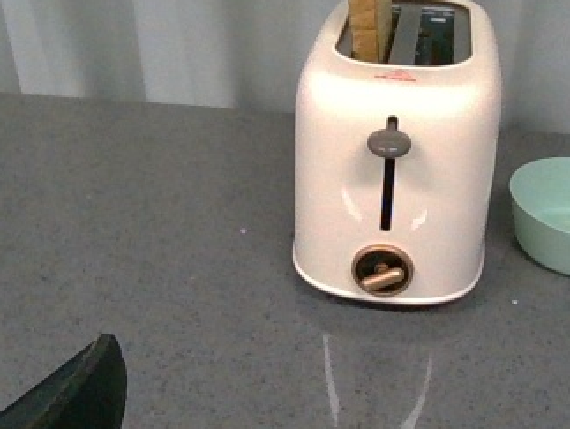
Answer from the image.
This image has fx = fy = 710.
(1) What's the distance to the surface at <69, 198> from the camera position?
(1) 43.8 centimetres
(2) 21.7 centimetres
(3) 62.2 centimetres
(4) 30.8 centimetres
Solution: 3
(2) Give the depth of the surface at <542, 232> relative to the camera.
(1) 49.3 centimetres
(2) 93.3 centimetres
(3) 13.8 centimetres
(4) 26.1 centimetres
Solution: 1
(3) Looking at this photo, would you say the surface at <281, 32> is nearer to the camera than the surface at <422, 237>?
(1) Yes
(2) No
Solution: 2
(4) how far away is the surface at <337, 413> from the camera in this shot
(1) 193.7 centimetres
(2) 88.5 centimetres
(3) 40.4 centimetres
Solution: 3
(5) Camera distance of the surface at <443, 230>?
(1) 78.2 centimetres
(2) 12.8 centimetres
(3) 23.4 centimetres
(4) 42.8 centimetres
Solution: 4
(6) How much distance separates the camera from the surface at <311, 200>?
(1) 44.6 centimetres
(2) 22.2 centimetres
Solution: 1
